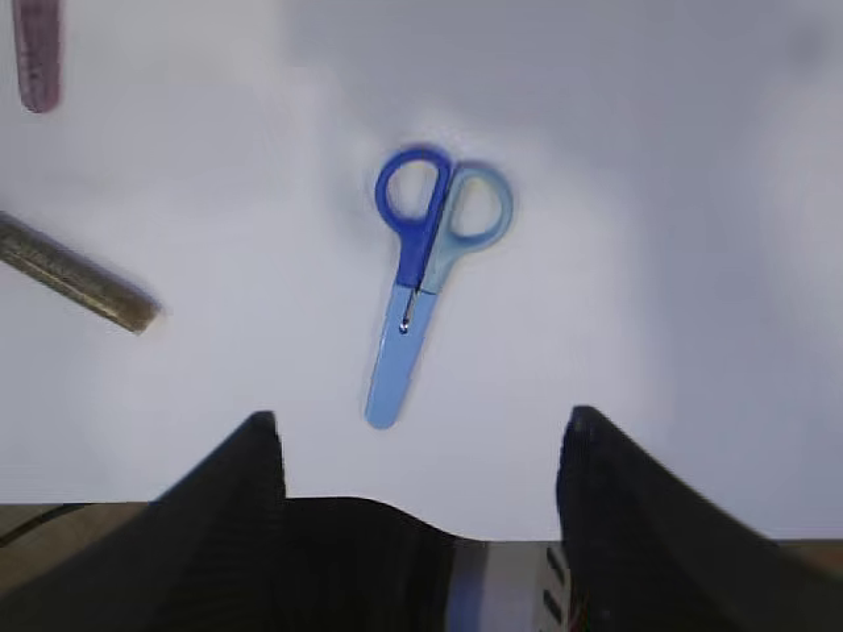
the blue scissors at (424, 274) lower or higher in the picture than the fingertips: higher
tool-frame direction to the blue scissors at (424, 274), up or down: down
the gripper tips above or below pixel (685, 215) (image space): below
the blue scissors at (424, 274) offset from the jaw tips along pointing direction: 13.5 cm
